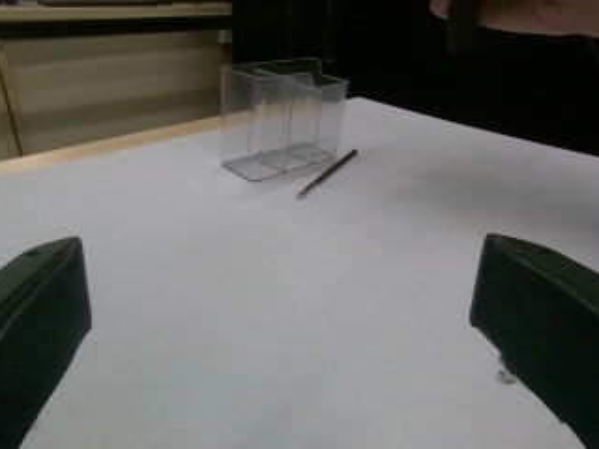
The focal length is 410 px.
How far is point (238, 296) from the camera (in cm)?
25.8
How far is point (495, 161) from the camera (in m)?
0.473
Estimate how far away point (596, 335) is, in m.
0.063
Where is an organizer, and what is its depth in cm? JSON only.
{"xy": [281, 105], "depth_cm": 37.6}
